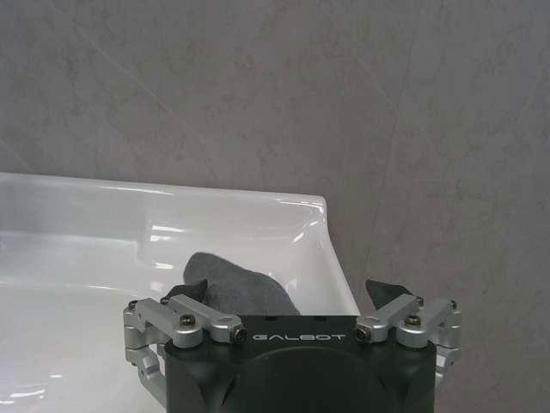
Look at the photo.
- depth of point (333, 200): 44 centimeters
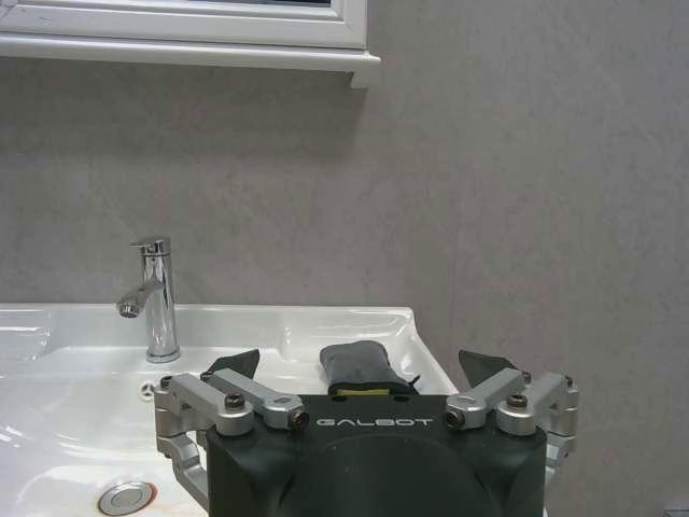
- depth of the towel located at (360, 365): 54 centimeters
